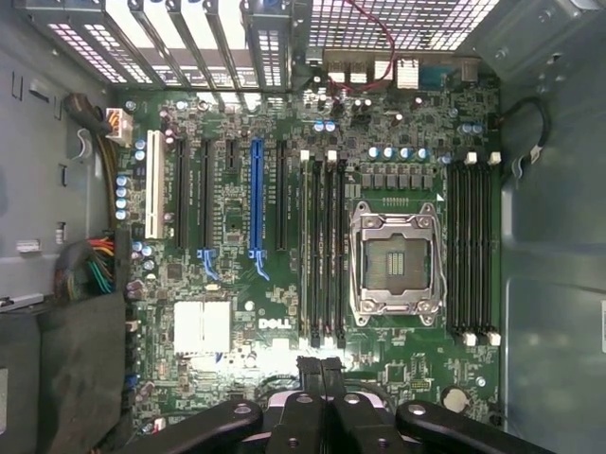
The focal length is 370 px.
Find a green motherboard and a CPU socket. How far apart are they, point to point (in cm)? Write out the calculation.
Green motherboard: pixel (256, 264), depth ≈ 30.7 cm
CPU socket: pixel (396, 279), depth ≈ 31.2 cm
Gap across the image ≈ 11.7 cm
Depth gap = 31.2 - 30.7 = 0.5 cm
Straight-line distance = √(gap across the image² + depth gap²) = √(11.7² + 0.5²) = 11.7 cm
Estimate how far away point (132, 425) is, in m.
0.30
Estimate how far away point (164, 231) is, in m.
0.31
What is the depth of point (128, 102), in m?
0.31
